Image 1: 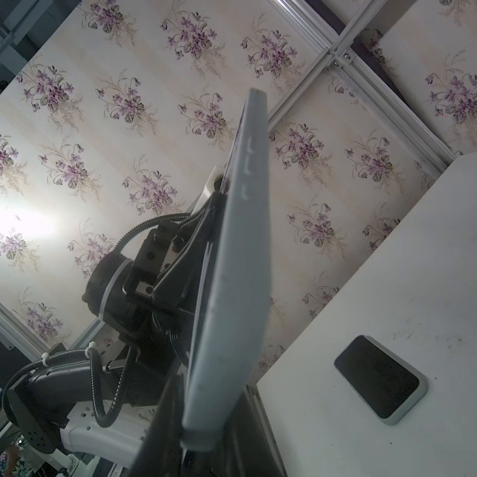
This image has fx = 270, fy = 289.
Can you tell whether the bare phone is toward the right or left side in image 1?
Right
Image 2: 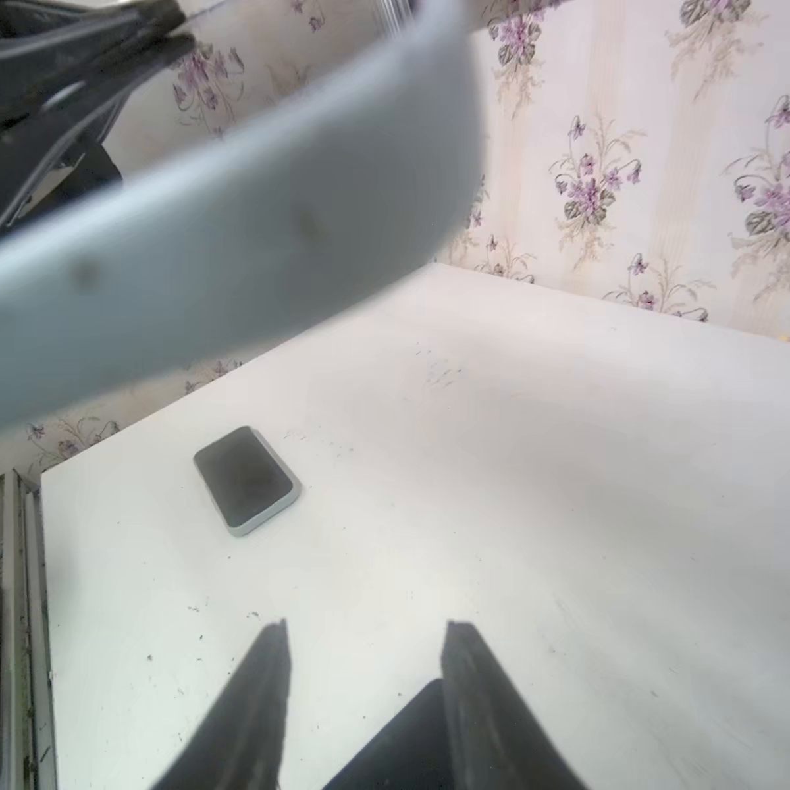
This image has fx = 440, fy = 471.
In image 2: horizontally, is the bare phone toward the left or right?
Left
